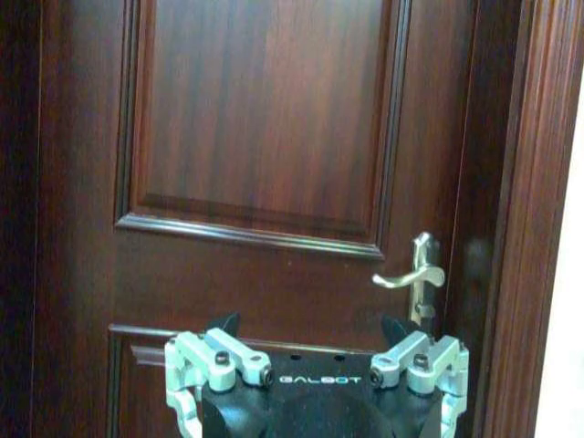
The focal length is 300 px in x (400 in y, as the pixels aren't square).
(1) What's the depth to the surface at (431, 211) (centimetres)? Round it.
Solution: Looks like 54 centimetres.
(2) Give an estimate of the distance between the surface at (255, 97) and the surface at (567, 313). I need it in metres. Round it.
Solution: 0.57 metres or so.
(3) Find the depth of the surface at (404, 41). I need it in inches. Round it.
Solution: Its depth is about 21 inches.
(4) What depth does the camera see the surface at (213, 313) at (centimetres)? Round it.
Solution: 54 centimetres, roughly.
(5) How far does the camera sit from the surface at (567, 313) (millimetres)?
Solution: I'd estimate 470 millimetres.
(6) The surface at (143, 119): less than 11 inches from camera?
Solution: No.
